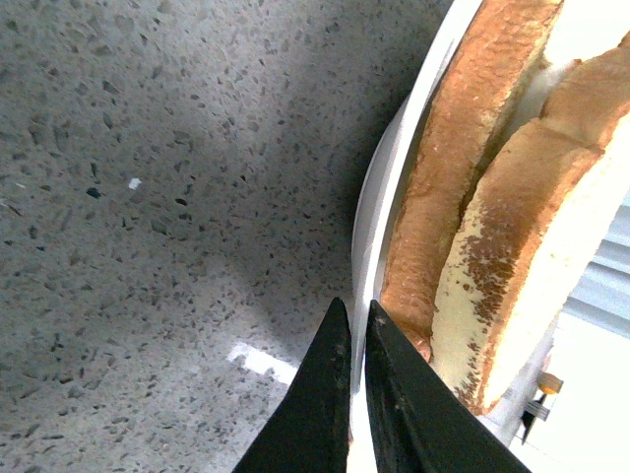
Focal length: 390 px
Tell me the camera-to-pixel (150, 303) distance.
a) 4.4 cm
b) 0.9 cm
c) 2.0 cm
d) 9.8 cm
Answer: d) 9.8 cm
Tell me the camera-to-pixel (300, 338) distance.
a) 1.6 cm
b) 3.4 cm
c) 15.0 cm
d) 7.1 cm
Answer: c) 15.0 cm
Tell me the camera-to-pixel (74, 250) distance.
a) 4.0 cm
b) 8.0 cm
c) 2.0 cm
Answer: b) 8.0 cm
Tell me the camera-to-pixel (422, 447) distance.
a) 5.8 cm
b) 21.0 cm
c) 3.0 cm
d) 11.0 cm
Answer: a) 5.8 cm
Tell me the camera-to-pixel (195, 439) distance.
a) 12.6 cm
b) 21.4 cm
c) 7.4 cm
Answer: a) 12.6 cm
